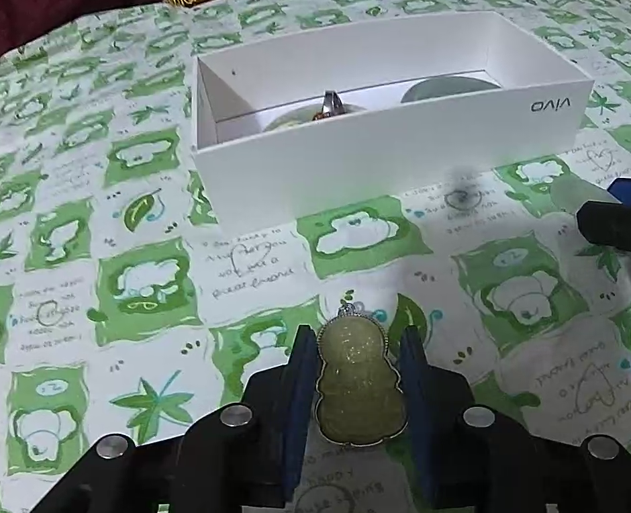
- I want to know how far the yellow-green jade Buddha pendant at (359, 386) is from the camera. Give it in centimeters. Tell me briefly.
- 12 centimetres or so.
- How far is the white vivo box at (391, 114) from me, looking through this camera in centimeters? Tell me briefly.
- Close to 15 centimetres.
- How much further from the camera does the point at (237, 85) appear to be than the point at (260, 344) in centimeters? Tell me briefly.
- 8 centimetres farther.
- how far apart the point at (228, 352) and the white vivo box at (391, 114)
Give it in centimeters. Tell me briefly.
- Roughly 11 centimetres in a straight line.
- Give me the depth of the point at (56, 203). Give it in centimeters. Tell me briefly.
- Depth: 20 centimetres.
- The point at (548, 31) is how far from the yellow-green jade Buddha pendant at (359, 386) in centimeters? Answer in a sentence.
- It comes to 34 centimetres.
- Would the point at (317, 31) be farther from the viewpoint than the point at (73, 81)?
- Nope
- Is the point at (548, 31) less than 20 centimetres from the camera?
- Nope
